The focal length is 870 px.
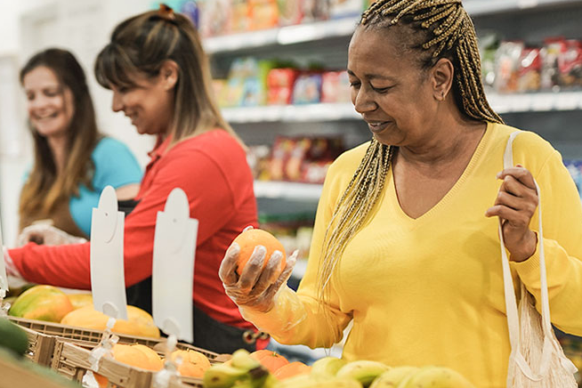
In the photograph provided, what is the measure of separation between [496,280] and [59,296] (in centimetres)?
98

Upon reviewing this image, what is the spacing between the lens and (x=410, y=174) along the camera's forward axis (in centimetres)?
164

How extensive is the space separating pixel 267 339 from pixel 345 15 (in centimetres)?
239

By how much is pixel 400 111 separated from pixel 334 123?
11.4ft

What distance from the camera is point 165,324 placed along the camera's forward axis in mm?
1324

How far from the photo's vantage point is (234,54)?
5.56 metres

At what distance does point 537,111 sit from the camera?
3872mm

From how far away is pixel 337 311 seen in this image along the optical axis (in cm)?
174

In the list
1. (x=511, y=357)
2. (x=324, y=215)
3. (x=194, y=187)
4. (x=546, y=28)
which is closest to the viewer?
(x=511, y=357)

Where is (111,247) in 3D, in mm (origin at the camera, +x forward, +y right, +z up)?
(1525, -314, -94)

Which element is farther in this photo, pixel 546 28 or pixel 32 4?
pixel 32 4

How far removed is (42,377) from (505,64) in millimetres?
2805

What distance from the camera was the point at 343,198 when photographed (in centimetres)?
172

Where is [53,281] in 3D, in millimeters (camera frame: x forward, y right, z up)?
(2232, -608, -225)

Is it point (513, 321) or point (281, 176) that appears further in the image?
point (281, 176)

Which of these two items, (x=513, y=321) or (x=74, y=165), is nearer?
(x=513, y=321)

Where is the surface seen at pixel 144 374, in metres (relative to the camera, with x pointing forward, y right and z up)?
(1.23, -0.21, -0.26)

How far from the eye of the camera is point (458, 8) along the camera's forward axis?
1.59 metres

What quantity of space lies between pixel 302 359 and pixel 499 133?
3189 millimetres

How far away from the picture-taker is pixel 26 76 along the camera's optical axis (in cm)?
327

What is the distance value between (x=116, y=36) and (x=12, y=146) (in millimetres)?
4951

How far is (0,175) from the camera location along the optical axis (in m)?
7.24

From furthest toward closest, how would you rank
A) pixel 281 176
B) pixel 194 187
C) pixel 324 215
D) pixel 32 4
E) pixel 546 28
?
pixel 32 4 → pixel 281 176 → pixel 546 28 → pixel 194 187 → pixel 324 215
